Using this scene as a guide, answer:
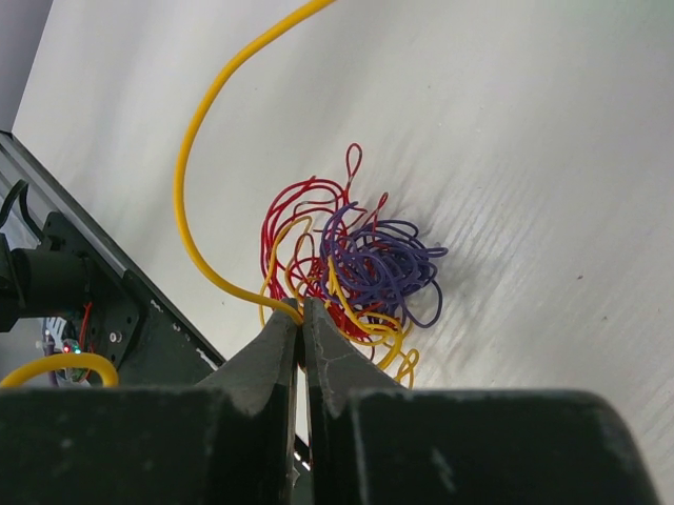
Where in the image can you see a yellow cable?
[193, 132]

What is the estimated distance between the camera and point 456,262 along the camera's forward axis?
25.0 cm

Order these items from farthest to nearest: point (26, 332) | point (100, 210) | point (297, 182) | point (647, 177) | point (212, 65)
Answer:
point (26, 332) → point (100, 210) → point (212, 65) → point (297, 182) → point (647, 177)

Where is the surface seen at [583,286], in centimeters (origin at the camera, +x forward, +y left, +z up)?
(21.9, -11.4, -1.6)

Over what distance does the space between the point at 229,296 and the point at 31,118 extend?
1.314 feet

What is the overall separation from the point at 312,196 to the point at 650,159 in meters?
0.18

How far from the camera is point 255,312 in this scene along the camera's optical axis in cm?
32.1

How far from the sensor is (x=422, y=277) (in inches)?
9.79

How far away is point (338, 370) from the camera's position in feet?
0.28

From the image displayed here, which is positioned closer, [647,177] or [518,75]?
[647,177]

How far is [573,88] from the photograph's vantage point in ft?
0.75

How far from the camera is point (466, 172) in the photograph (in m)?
0.25

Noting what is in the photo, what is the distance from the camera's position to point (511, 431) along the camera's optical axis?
0.03 m

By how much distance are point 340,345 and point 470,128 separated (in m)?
0.19

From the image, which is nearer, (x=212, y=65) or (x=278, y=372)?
(x=278, y=372)

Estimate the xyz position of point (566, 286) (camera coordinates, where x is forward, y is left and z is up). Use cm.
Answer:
(22.3, -10.8, -1.6)

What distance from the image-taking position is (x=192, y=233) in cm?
36.0

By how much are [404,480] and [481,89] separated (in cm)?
25.3
